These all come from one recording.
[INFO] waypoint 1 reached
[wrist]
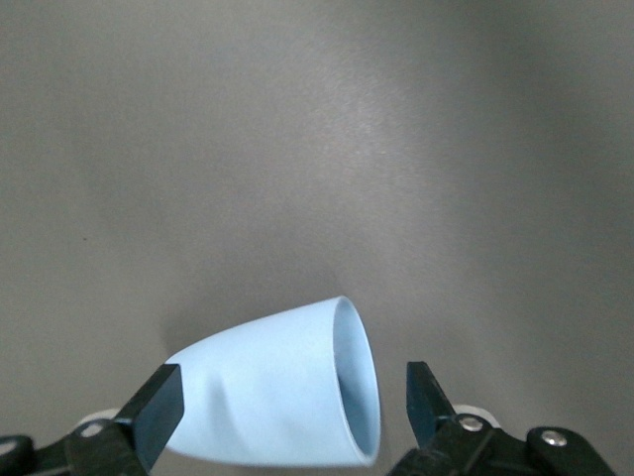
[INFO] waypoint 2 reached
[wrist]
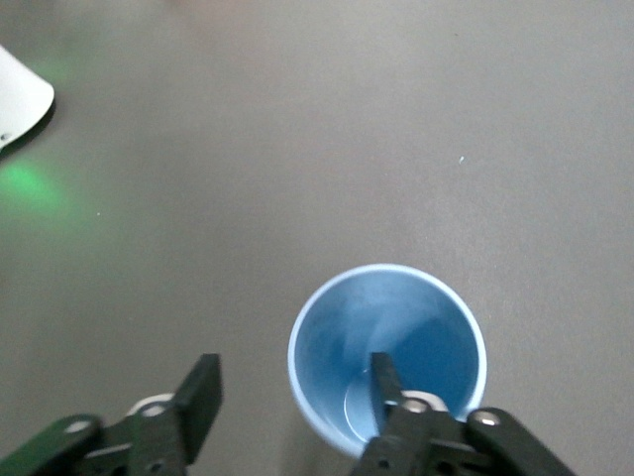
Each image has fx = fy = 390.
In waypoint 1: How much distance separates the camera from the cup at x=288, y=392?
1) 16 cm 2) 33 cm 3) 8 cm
1)

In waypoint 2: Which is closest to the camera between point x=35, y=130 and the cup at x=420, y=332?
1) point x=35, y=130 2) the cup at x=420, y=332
2)

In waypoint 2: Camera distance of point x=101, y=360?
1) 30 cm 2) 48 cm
1)

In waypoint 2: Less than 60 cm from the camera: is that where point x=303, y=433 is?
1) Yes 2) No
1)

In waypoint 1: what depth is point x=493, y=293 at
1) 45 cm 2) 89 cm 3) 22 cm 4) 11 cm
3)

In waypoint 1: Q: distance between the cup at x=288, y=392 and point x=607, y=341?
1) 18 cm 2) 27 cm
1)

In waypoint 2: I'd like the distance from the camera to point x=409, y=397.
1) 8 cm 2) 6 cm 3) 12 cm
3)

